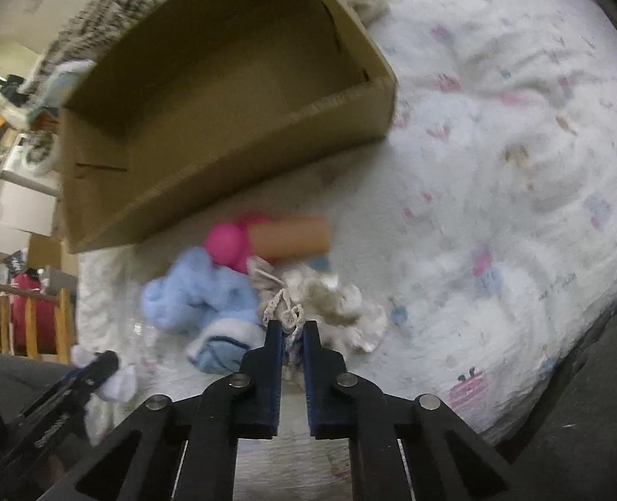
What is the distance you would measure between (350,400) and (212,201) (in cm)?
19.4

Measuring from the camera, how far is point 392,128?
0.627 ft

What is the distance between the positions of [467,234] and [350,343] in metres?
0.093

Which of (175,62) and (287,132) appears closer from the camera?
(287,132)

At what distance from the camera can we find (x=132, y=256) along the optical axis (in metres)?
0.243

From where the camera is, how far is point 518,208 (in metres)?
0.130

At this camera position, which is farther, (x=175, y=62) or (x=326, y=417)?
(x=175, y=62)

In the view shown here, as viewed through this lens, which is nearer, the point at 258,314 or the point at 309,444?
the point at 309,444

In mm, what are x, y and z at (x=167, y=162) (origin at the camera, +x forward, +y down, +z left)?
(248, -97, 151)

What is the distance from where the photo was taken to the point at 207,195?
19.2 cm

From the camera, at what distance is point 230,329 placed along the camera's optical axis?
137 mm

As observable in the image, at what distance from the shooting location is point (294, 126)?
12.4 centimetres

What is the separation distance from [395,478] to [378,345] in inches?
3.91

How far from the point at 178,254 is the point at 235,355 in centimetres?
13.2

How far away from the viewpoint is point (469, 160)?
0.145 m

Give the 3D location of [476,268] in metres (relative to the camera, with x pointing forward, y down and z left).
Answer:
(0.132, 0.009, -0.098)

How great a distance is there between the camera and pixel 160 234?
0.780 ft

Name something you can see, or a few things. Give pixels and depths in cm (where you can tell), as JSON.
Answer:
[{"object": "blue plush", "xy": [200, 295], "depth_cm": 15.8}, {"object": "pink ball", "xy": [226, 244], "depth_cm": 16.8}, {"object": "wooden rack", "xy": [30, 324]}, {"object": "orange cylinder", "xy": [291, 235], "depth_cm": 16.6}, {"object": "cream lace cloth", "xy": [286, 308]}]
